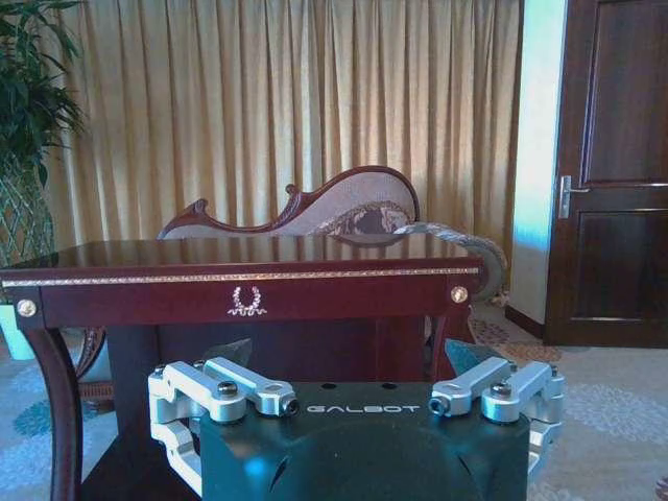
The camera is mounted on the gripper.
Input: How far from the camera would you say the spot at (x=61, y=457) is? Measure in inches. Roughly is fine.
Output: 43in
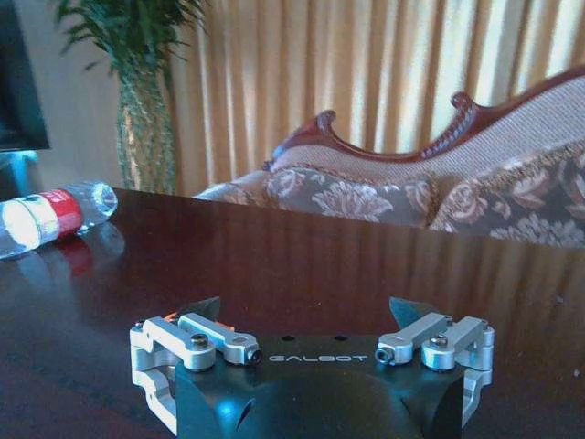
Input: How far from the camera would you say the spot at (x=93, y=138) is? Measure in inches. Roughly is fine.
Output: 102in
